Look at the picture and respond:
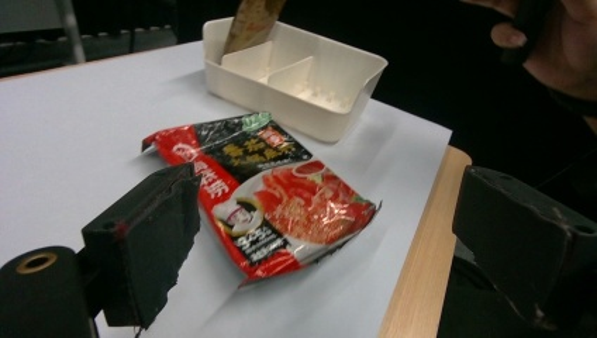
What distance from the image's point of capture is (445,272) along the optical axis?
298 mm

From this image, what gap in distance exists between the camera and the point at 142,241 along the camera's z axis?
66 millimetres

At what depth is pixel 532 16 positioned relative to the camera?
272 mm

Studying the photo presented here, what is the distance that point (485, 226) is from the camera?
7.9cm

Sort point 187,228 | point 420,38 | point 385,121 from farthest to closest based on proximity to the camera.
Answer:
point 420,38, point 385,121, point 187,228

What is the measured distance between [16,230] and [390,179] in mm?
353

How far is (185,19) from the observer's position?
55.16 inches

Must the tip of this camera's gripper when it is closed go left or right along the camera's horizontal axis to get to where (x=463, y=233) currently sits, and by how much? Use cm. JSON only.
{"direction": "right", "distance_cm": 3.8}

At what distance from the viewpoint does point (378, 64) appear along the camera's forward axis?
434 mm

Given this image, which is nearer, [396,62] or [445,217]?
[445,217]

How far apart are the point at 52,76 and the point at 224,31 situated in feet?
0.768

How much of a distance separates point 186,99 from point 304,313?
0.326 m

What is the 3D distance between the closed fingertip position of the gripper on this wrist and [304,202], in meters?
0.138

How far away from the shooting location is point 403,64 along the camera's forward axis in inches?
29.22

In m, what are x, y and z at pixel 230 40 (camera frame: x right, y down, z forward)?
(-0.093, -0.176, 0.415)

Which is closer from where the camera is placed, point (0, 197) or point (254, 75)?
point (0, 197)

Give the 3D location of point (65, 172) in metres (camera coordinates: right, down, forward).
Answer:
(-0.213, 0.003, 0.277)

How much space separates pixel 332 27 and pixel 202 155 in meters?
0.694

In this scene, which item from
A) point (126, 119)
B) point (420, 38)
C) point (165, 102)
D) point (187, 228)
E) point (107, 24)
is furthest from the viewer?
point (107, 24)

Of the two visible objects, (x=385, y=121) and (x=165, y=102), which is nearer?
(x=165, y=102)

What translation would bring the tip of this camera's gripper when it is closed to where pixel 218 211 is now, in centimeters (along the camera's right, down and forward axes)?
(-7.1, 2.6, 12.4)

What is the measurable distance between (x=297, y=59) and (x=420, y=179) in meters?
0.265

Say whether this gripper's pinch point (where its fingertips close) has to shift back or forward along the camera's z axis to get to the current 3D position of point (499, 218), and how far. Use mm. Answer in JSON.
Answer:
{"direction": "back", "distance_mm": 38}

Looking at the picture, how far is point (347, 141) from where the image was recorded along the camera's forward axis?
16.44 inches

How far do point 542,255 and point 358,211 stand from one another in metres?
0.197

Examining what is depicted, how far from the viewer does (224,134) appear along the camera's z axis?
1.103ft

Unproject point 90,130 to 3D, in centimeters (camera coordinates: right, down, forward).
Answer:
(-22.6, -4.3, 33.0)
